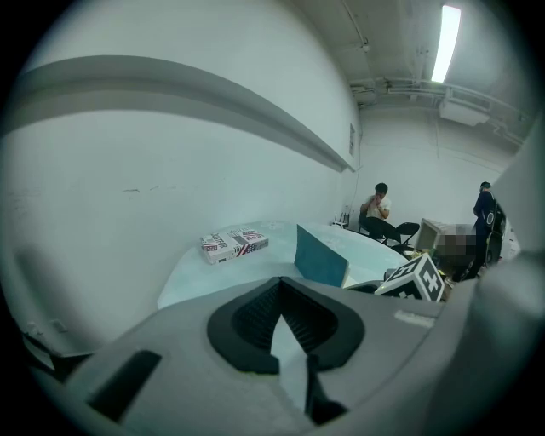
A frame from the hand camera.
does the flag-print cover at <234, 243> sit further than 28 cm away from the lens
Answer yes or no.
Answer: yes
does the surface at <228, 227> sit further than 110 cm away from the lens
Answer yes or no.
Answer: no
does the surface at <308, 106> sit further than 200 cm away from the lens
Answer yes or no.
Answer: no
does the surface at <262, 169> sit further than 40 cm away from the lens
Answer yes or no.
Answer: yes
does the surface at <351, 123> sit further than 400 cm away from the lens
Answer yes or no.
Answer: no
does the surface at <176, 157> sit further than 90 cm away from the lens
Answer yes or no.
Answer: no
